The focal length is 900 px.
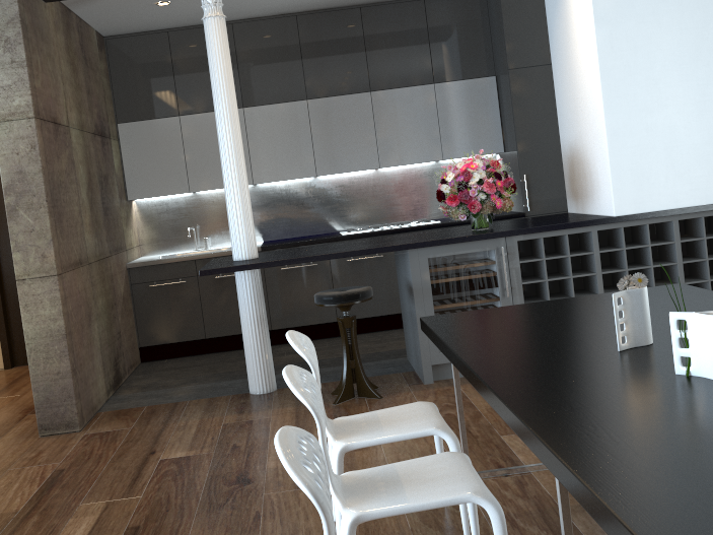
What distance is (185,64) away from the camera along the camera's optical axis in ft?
27.0

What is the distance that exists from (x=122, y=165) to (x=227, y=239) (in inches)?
48.8

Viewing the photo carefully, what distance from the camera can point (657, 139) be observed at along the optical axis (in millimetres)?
5872

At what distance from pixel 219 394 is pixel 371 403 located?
1317 millimetres

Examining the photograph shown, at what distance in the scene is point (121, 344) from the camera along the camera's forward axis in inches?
288

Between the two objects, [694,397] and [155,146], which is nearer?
[694,397]

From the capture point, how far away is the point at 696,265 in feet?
20.3

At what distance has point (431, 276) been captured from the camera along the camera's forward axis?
5.89 m

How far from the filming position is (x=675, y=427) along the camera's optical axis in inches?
81.9

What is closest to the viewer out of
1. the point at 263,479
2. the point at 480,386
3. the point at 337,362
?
the point at 480,386

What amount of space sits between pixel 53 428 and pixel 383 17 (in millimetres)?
4774

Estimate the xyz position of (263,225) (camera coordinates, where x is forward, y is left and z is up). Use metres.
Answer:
(8.77, 0.92, 0.41)

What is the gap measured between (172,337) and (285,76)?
261 centimetres

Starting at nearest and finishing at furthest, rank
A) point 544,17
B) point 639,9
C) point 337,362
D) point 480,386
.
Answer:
point 480,386
point 639,9
point 337,362
point 544,17

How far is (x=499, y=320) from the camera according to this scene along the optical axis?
3.75m

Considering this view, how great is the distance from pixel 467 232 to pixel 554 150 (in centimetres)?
241

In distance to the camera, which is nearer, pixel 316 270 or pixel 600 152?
pixel 600 152

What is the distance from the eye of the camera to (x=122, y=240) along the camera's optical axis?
7.87 metres

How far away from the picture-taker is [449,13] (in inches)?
329

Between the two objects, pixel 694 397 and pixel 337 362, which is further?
pixel 337 362

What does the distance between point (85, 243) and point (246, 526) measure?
132 inches

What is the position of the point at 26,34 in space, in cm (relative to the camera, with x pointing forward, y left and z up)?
(560, 210, 149)

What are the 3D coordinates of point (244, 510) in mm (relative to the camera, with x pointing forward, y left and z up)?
(3986, 494, -1069)
